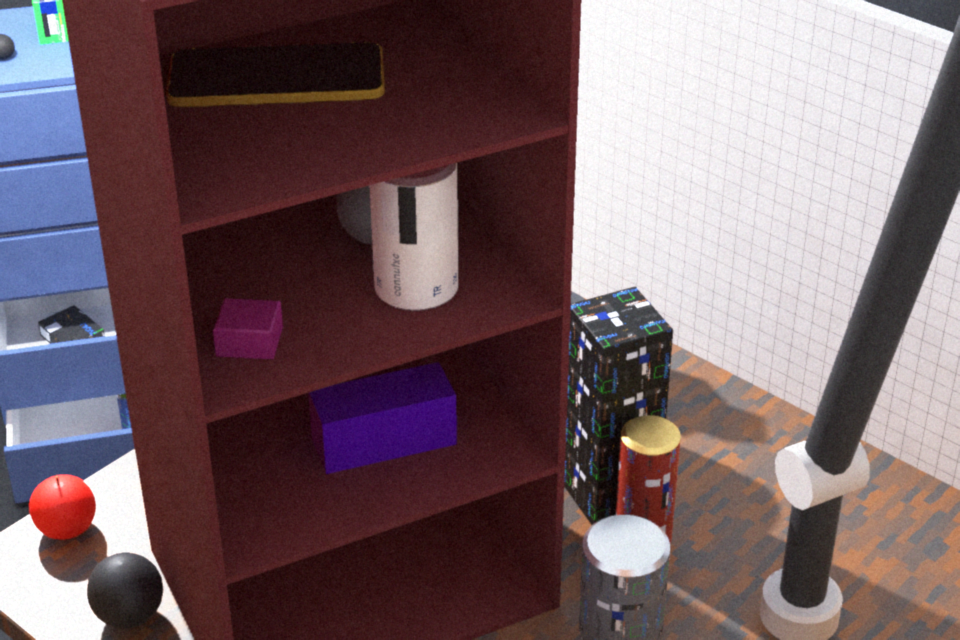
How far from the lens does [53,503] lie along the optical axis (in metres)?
1.598

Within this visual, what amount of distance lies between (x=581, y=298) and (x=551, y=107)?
1.447ft

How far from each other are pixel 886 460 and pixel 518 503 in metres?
0.398

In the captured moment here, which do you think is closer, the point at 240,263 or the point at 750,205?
the point at 240,263

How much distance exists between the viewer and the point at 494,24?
132.8cm

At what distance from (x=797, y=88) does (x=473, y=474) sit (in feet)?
1.558

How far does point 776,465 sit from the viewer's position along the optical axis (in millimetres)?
1451

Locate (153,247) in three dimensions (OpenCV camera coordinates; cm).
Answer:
(-22.9, -5.1, 122.1)

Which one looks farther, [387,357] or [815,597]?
[815,597]

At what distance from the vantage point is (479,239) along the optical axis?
4.699ft

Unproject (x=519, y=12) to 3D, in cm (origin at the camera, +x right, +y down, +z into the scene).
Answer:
(2.9, -22.6, 128.1)

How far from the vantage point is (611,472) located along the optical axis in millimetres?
1603

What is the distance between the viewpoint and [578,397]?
1.594 metres

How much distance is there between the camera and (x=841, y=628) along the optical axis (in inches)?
60.66

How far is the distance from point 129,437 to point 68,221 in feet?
1.175

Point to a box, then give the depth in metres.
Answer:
(611, 389), 1.541 metres

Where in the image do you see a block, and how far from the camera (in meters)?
[248,328], 1.292 meters

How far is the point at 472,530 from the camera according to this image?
1.631 metres

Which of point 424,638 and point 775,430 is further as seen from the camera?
point 775,430
